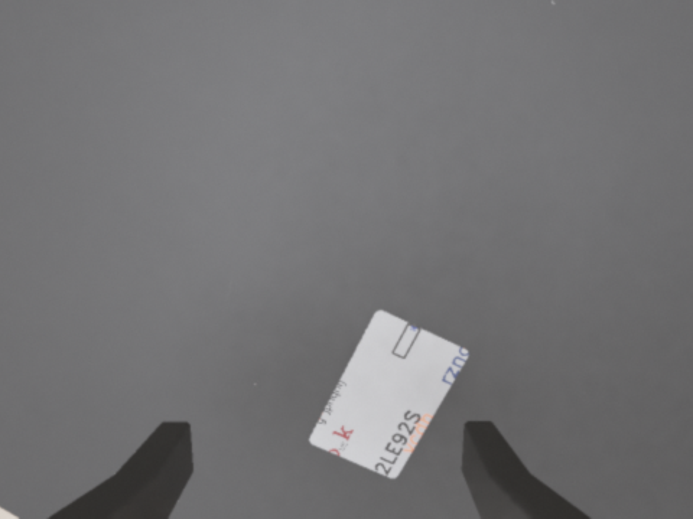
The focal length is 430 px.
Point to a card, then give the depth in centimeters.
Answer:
[387,394], 22.9 centimeters

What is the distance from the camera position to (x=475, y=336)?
221 millimetres

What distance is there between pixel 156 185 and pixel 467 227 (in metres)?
0.152

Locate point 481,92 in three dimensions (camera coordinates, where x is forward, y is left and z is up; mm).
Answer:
(195, -62, 76)

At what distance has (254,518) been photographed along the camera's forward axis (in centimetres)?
24.9

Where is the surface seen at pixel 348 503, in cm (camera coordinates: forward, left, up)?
(24.5, -0.1, -14.0)

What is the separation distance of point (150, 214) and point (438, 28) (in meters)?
0.160

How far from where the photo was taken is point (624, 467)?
0.775 feet

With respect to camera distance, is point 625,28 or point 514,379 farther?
point 514,379

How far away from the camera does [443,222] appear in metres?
0.209

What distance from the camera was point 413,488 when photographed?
0.242m

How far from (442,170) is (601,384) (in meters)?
0.142

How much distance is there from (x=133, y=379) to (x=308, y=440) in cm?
10.0

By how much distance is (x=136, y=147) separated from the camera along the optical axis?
20.5 cm

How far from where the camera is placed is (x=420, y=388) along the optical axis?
0.228m

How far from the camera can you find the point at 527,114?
0.197 m
